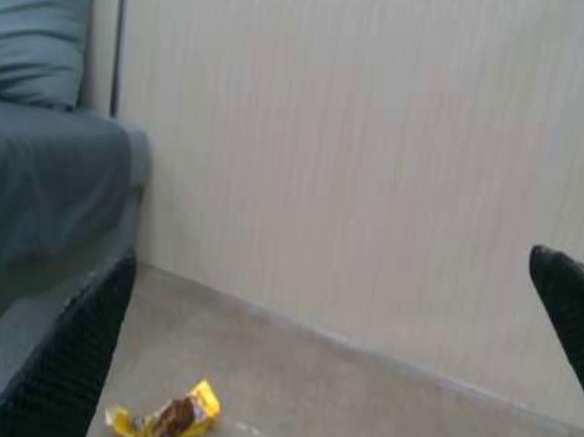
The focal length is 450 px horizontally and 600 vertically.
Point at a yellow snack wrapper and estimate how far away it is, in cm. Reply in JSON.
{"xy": [184, 419], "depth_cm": 73.2}
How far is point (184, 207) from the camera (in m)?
1.240
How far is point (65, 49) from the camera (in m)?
1.116
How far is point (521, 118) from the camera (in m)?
0.959
